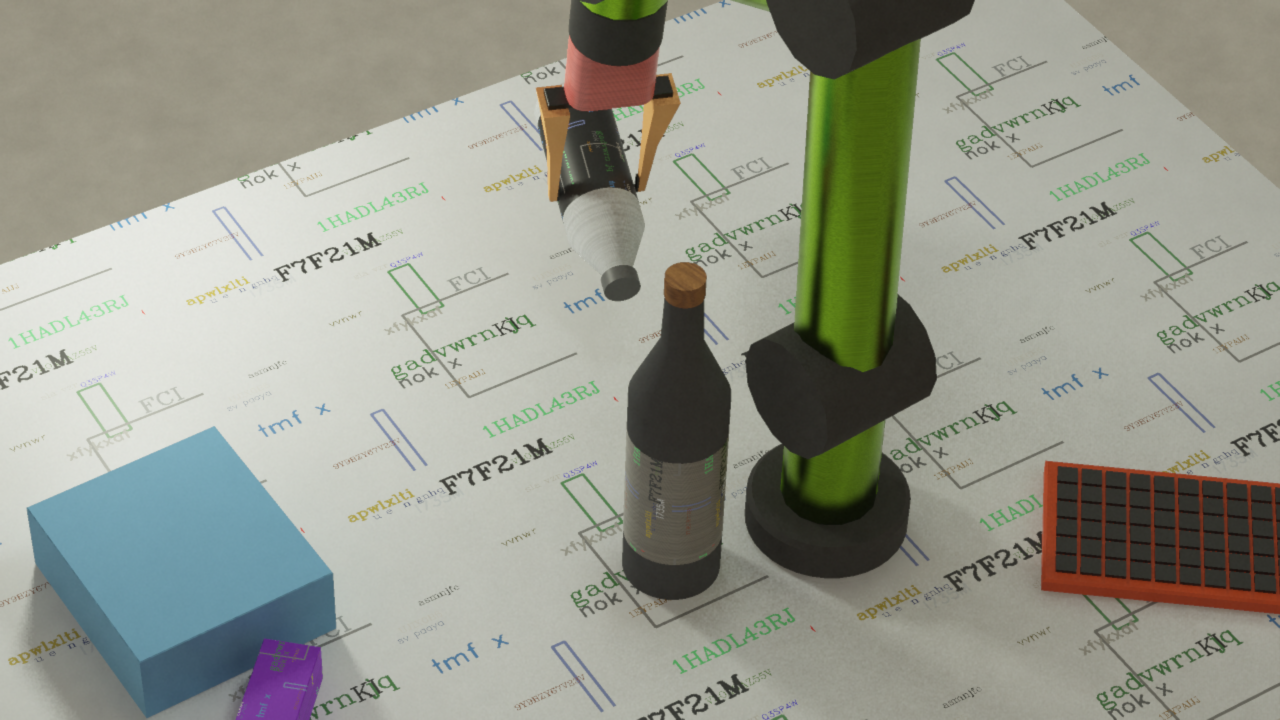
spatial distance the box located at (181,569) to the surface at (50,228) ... 4.9 feet.
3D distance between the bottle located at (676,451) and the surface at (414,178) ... 1.8 feet.
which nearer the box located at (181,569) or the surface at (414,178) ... The box located at (181,569).
